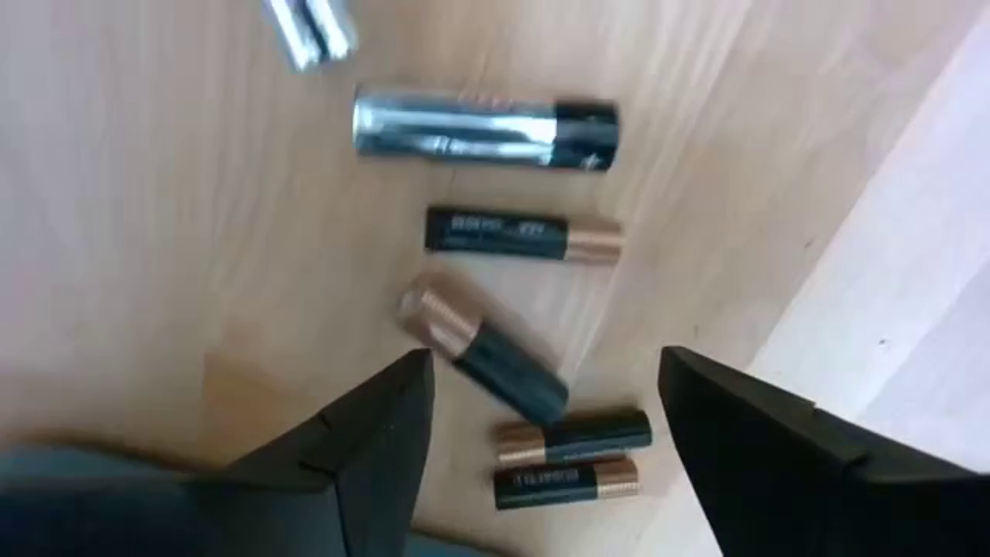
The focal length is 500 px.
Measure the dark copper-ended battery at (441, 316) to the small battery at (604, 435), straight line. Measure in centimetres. about 6.0 cm
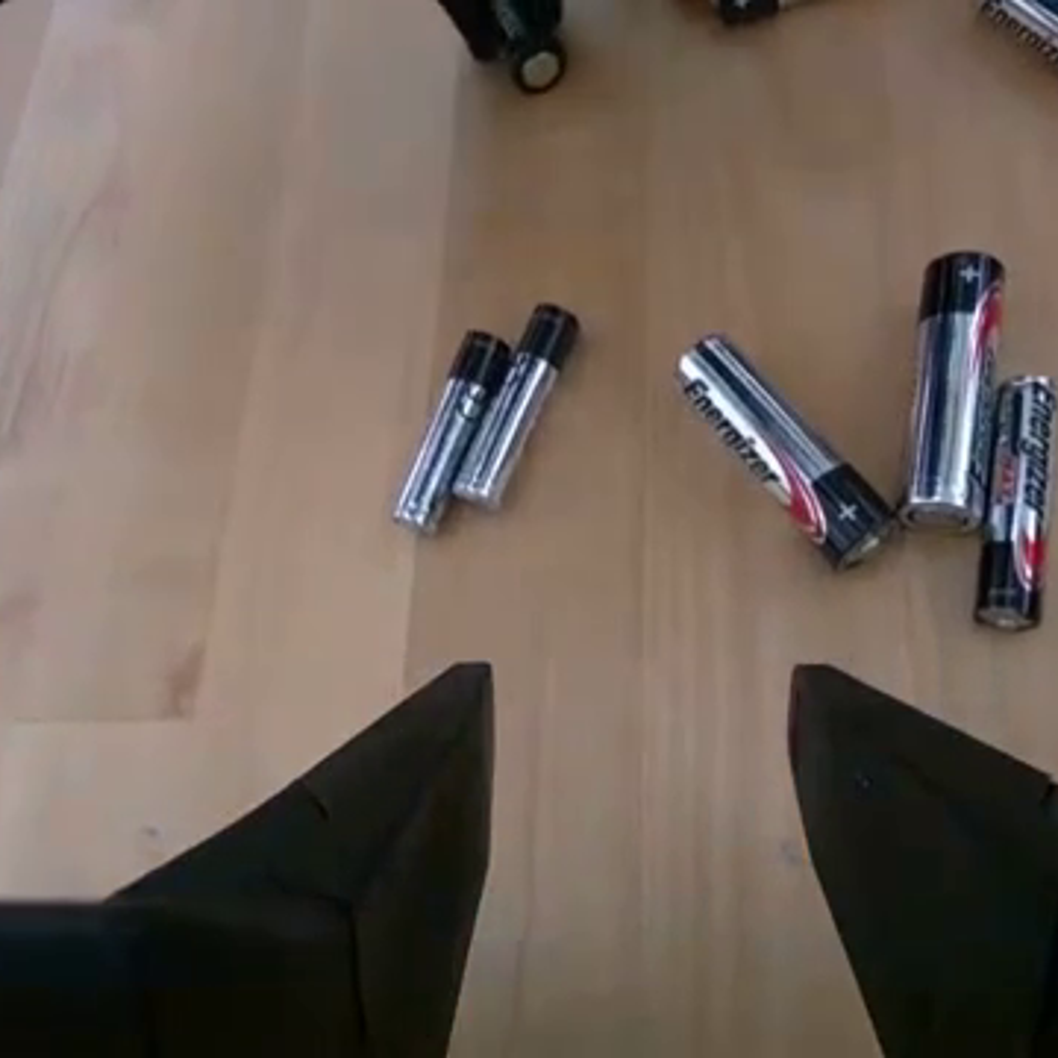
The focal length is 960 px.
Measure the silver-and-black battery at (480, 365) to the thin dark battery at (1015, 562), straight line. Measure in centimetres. about 10.6 cm
